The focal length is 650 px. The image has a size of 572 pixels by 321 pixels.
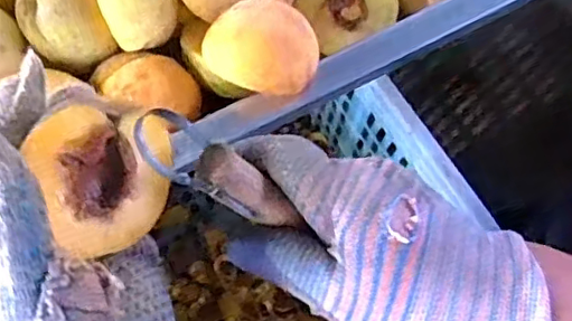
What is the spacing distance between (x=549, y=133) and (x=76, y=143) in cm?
82.6

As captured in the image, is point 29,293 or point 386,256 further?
point 386,256

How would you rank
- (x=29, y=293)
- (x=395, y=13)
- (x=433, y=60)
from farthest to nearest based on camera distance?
(x=433, y=60), (x=395, y=13), (x=29, y=293)

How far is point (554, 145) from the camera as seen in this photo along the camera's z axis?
3.084 feet

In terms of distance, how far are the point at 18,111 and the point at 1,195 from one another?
41 millimetres

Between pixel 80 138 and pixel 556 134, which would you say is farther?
pixel 556 134

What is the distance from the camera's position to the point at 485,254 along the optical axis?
0.888ft

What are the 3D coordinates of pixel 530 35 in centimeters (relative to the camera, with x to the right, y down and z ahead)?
(33.6, -17.3, 91.4)

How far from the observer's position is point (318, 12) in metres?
0.431

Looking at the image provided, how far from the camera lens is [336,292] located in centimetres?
26.0

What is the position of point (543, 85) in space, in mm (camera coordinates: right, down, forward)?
(362, -105, 934)

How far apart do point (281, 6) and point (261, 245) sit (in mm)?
159

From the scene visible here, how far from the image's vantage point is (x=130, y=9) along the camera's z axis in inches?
14.59

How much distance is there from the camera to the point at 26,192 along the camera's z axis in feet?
0.740

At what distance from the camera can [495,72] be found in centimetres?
91.8

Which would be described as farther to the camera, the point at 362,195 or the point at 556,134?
the point at 556,134

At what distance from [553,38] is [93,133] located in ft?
2.675

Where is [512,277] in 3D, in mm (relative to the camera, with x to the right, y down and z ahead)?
(91, 48, 267)

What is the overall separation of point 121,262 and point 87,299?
52 millimetres

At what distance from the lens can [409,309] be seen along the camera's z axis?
10.04 inches

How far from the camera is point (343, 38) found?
0.433 metres

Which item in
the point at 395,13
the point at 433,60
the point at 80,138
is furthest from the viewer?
the point at 433,60
